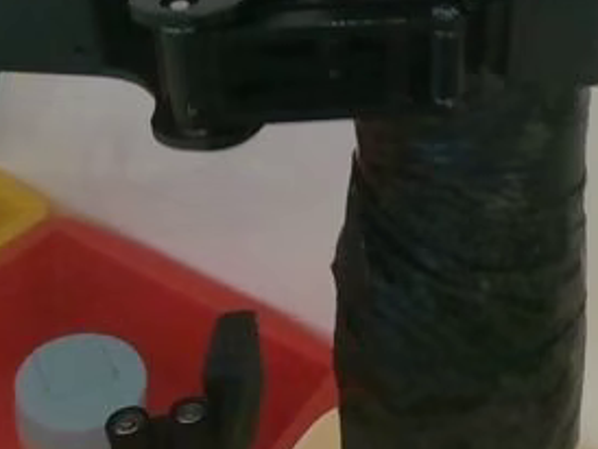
Which of the two, the garbage bag at pixel (455,253) or the point at (273,81), is further from the camera?
=> The garbage bag at pixel (455,253)
Between the point at (411,16) and the garbage bag at pixel (455,253), how far is it (inches)? No need to be exact.
=> 2 inches
what is distance of the point at (151,214) to the camera
Answer in inches. No need to be exact.
=> 17 inches
